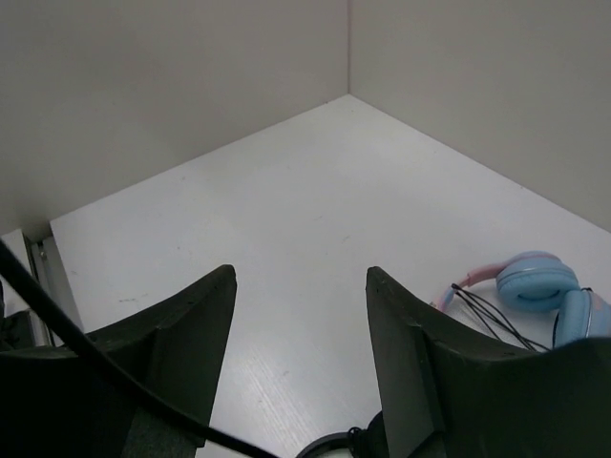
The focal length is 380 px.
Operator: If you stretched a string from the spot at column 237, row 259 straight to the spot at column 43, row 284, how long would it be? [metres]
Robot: 0.302
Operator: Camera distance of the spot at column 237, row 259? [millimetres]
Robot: 569
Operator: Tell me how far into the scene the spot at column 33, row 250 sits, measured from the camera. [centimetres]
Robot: 62.4
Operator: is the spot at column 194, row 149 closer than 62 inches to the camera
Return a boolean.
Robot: True
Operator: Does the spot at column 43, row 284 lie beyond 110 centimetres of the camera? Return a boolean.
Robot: False
